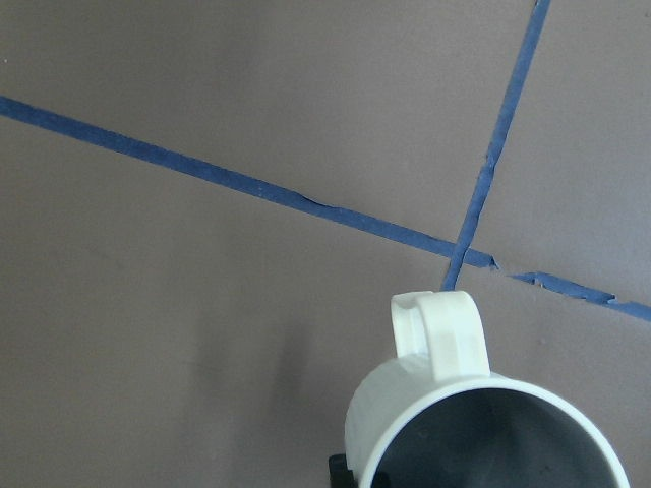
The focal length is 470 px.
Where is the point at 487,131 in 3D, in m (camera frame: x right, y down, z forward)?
(0.103, -0.073, 0.301)

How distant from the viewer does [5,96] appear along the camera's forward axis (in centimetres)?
25.2

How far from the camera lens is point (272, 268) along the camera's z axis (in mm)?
290

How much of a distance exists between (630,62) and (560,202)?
0.336 feet

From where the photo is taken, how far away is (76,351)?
10.94 inches

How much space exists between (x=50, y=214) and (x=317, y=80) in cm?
17.0

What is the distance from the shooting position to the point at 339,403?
1.017 feet

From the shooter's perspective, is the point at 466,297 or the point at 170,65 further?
the point at 170,65

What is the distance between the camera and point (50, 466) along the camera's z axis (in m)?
0.284

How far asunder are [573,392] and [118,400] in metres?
0.308

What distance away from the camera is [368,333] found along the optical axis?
30.7 centimetres

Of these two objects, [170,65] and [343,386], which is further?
[343,386]

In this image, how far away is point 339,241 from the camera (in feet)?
0.966

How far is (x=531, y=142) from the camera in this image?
0.307 metres

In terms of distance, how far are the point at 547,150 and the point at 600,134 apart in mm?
40

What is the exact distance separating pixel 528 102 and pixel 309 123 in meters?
0.142

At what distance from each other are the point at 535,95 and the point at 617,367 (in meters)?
0.205

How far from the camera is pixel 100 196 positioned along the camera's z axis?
0.268 m

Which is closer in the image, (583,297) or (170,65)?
(170,65)

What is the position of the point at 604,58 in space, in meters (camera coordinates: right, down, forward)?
(0.182, -0.123, 0.307)

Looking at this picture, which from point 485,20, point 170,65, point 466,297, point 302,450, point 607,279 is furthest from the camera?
point 607,279

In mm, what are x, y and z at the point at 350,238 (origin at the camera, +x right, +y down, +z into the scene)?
(15, -5, 295)

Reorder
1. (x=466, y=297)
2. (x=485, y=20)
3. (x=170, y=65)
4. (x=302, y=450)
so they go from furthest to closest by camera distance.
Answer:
(x=302, y=450) → (x=485, y=20) → (x=170, y=65) → (x=466, y=297)
